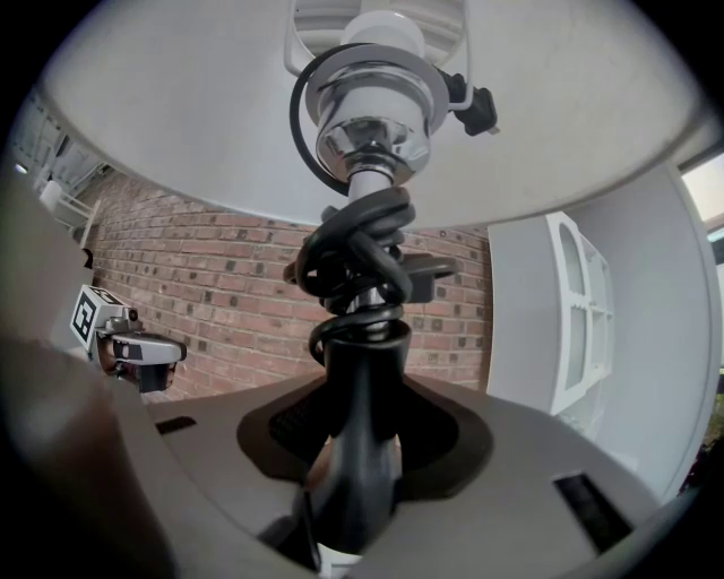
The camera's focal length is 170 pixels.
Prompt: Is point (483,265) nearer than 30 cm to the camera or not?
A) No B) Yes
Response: A

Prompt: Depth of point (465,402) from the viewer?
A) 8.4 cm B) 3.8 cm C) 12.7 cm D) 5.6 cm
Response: D

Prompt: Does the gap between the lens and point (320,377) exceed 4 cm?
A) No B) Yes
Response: B

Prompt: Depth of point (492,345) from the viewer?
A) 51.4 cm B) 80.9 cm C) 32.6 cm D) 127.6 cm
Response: A

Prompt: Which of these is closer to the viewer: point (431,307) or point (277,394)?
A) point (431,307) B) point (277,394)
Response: B

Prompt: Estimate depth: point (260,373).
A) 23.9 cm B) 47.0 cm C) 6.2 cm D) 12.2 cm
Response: B

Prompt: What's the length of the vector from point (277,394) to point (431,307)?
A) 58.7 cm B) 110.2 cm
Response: A

